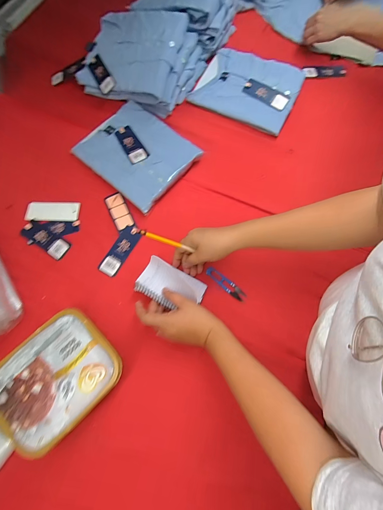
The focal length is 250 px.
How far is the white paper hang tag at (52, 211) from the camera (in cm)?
58.8
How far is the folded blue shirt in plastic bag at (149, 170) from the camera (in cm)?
61.7
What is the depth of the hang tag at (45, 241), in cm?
57.0
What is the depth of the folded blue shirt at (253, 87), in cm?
65.3
